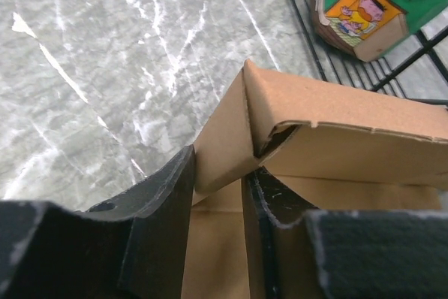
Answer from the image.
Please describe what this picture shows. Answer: A dark gripper is positioned at the flap of an open brown cardboard box on a grey marble-patterned surface, with part of a black wire rack and a colorful package visible at the upper right.
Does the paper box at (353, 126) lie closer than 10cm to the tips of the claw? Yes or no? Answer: Yes
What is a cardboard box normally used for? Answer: It is normally used for storing, packing or shipping items.
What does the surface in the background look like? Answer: It is a grey surface with white, marble-like veining.
